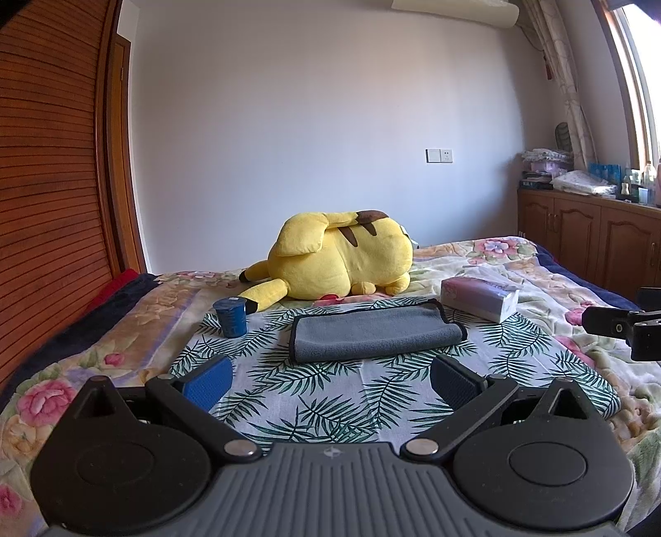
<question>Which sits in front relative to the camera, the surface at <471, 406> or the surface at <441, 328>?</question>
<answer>The surface at <471, 406> is nearer.</answer>
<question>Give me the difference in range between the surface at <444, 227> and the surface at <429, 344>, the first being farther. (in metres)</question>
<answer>Around 1.293 m, I think.</answer>
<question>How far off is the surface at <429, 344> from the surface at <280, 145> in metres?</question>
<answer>Estimated: 1.486 m.</answer>
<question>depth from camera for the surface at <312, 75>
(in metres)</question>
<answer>It's roughly 1.445 m from the lens.</answer>
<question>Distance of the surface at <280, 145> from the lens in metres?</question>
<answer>Somewhere near 1.577 m.</answer>
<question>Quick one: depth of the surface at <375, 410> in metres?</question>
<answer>Its depth is about 0.348 m.</answer>
